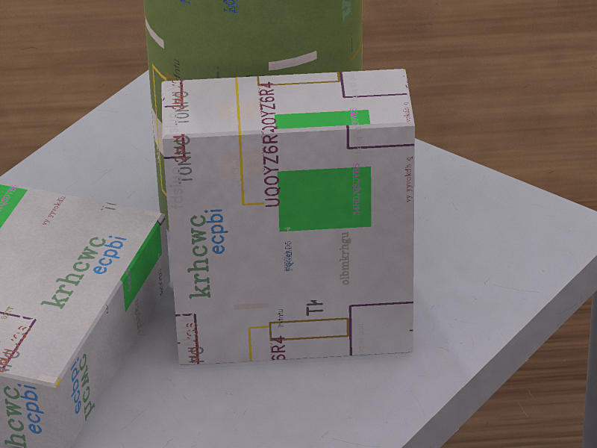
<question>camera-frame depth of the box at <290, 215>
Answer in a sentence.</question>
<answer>The scene depth at the box at <290, 215> is 25.9 in.</answer>
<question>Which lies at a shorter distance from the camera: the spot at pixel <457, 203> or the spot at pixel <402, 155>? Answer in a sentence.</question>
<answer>From the camera's viewpoint, the closer of the spot at pixel <457, 203> and the spot at pixel <402, 155> is the spot at pixel <402, 155>.</answer>
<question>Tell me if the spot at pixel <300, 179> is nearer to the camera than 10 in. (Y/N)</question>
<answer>N</answer>
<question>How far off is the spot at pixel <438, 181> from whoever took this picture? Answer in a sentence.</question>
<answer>The distance from the camera to the spot at pixel <438, 181> is 29.9 in.</answer>
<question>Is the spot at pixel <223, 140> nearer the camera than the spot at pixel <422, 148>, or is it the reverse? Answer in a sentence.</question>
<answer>In the comparison between the spot at pixel <223, 140> and the spot at pixel <422, 148>, the closer to the camera is the spot at pixel <223, 140>.</answer>
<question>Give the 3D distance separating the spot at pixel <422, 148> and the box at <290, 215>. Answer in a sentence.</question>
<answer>The distance of the spot at pixel <422, 148> from the box at <290, 215> is about 5.0 in.</answer>
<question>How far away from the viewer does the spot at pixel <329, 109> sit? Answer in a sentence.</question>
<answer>The distance from the camera to the spot at pixel <329, 109> is 25.4 in.</answer>
